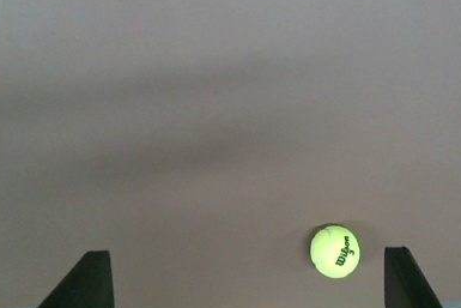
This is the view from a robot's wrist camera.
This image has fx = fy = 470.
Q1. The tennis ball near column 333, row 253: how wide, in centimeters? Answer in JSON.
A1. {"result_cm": 6.8}

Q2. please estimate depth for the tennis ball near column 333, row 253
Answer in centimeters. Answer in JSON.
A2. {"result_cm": 61.9}

